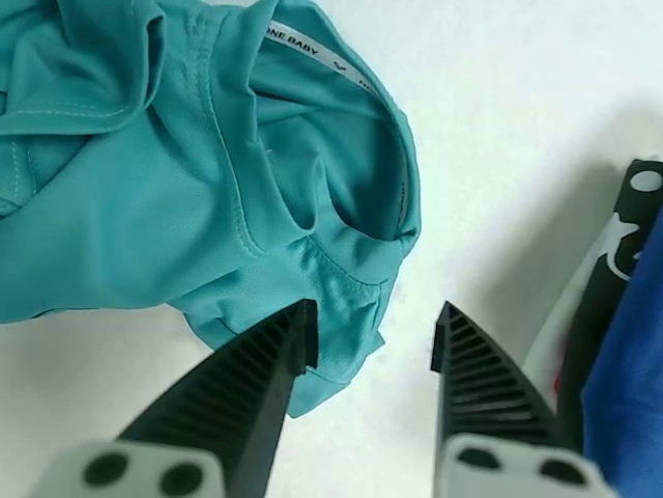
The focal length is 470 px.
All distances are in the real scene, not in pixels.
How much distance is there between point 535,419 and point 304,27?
174 mm

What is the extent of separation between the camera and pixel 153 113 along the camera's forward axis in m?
0.190

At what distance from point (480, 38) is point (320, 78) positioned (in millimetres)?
72

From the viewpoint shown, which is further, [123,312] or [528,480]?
[123,312]

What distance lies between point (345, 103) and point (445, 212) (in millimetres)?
67

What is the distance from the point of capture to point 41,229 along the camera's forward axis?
0.584 feet

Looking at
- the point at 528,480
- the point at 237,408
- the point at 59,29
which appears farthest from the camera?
the point at 59,29

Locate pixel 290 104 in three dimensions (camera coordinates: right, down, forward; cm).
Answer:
(-2.3, -6.4, 20.7)

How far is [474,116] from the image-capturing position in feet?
0.691

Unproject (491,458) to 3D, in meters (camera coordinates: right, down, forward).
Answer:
(0.024, 0.033, 0.075)

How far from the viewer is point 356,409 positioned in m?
0.234

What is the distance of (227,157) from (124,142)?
4.0 centimetres

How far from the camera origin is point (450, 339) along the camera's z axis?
0.373 feet

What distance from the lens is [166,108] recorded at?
18.8 cm

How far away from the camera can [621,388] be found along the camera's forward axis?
0.527 ft

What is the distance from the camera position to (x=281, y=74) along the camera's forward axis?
0.669ft

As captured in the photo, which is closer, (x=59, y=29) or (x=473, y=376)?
(x=473, y=376)
